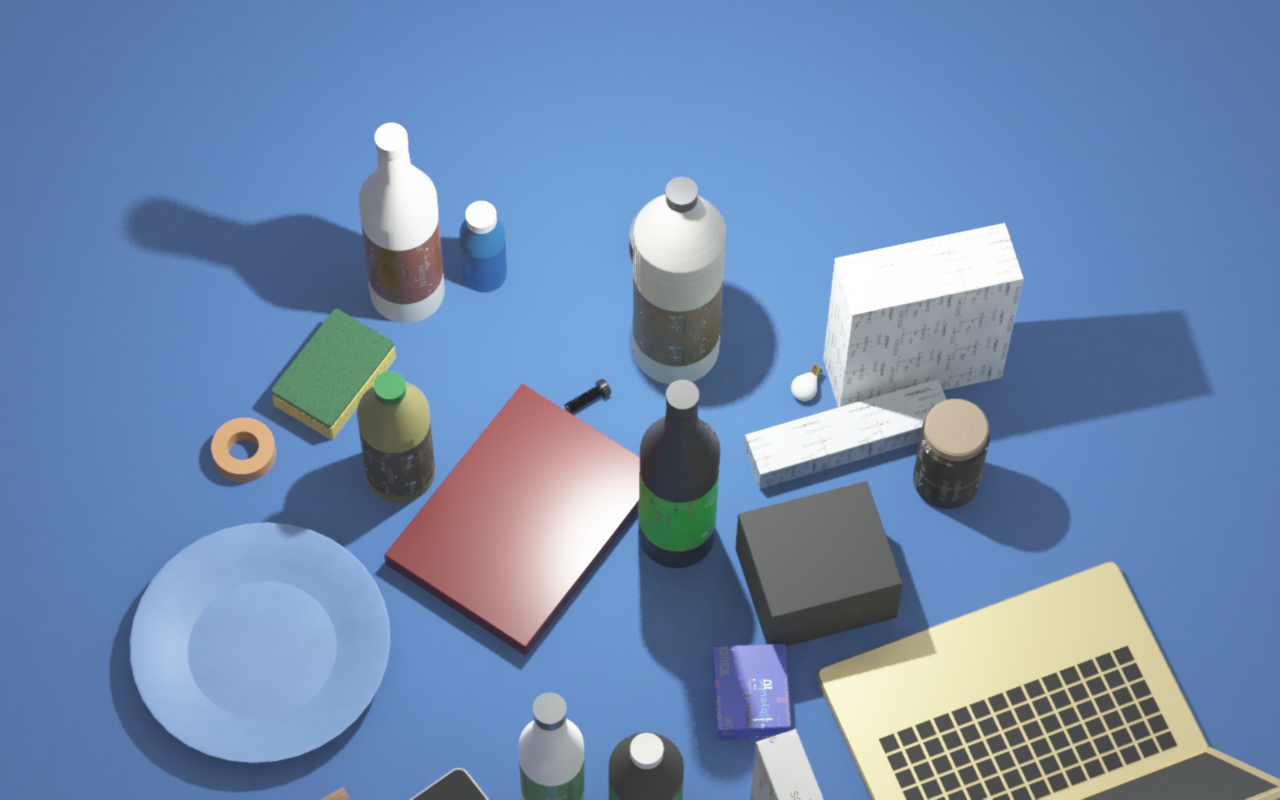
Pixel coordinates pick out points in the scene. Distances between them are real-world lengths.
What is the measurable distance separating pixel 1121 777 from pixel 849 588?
1.030 feet

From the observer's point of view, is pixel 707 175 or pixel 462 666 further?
pixel 707 175

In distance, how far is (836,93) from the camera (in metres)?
3.650

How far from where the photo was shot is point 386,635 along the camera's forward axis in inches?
131.44

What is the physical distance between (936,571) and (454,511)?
18.76 inches

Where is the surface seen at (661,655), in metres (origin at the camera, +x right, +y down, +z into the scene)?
(0.021, 0.248, 3.358)

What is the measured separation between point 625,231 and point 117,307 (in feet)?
1.721

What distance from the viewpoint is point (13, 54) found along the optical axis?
12.019ft

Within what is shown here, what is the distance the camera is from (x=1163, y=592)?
3.393 m

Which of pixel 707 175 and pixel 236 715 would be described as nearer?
pixel 236 715

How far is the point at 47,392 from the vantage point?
137.09 inches

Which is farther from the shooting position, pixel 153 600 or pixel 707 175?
pixel 707 175

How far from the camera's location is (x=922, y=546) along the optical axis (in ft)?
11.198

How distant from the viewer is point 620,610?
3.379 metres

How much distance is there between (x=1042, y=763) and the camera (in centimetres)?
329.7

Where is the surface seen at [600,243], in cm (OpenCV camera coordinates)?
(-4.1, -16.1, 356.5)

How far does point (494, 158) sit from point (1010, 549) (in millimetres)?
682
